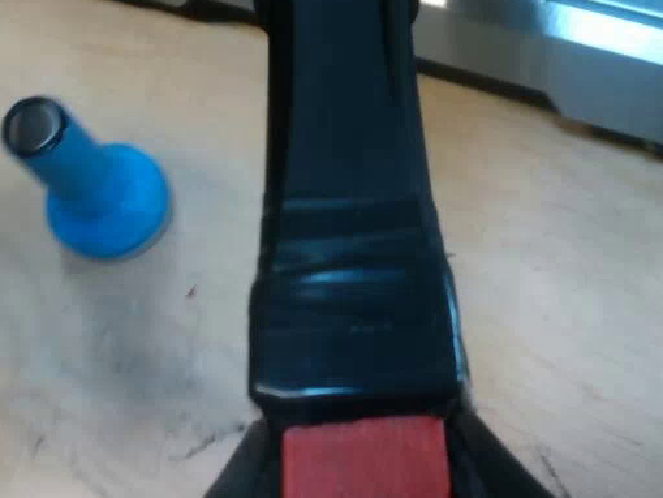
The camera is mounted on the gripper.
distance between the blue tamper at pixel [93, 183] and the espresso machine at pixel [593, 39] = 0.186 m
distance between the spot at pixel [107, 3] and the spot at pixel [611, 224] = 0.250 m
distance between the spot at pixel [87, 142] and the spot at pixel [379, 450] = 0.229 m
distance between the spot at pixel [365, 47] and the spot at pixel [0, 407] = 0.262 m
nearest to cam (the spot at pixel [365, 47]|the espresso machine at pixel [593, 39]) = The spot at pixel [365, 47]
